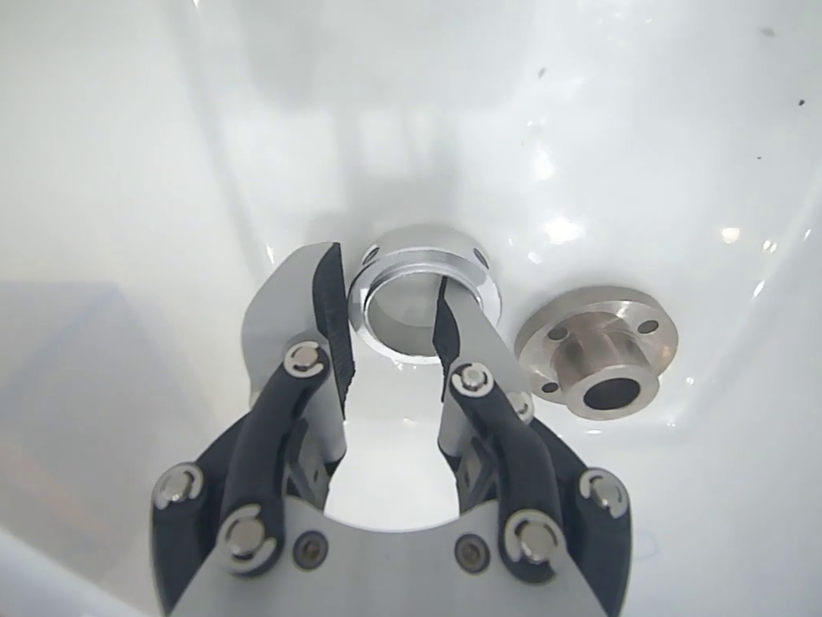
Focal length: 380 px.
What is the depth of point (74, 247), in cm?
13.7
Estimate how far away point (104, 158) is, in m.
0.115
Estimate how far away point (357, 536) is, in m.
0.060
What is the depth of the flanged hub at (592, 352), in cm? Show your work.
True span: about 4.6 cm
Endpoints: (567, 408), (622, 287)
Apparent span = sqrt((622 - 567)^2 + (408 - 287)^2) = 133 px
Depth = focal length * true span / apparent span = 380 * 4.6 / 133 = 13.1 cm
